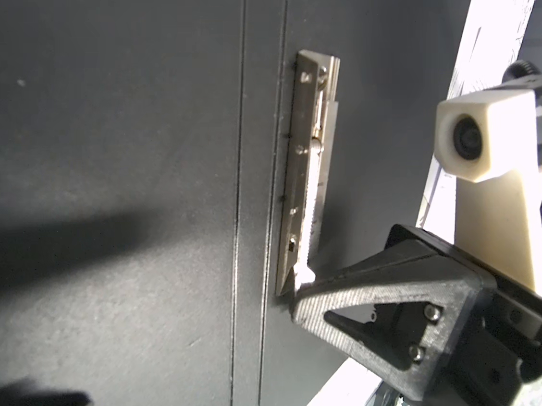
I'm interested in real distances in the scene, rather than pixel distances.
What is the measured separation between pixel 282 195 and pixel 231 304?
0.047 metres

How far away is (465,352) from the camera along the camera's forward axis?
15.6cm

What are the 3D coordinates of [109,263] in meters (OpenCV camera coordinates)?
(-0.043, 0.015, 0.083)

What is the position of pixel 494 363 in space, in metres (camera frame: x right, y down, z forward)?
(0.100, 0.068, 0.145)

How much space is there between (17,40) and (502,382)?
0.195m

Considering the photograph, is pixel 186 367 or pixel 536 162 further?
pixel 536 162

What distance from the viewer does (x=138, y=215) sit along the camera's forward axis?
86 millimetres

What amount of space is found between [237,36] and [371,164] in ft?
0.404

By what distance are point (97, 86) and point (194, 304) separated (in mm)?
70

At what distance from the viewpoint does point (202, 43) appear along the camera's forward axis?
3.54 inches

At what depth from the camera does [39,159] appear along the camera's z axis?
2.60 inches

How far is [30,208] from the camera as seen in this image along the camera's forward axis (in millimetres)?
66

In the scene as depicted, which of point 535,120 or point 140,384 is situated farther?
point 535,120

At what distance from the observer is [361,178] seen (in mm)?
193

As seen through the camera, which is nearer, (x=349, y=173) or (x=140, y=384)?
(x=140, y=384)

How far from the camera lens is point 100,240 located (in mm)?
79

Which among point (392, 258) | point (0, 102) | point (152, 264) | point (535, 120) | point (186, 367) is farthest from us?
point (392, 258)

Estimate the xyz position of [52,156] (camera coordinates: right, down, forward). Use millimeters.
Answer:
(-47, -9, 68)

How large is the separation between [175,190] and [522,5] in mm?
574

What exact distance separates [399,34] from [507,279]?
0.126 meters

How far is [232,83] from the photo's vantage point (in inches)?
3.97

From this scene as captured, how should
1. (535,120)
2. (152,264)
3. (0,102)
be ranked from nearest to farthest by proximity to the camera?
(0,102) → (152,264) → (535,120)

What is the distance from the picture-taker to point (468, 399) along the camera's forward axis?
144 millimetres
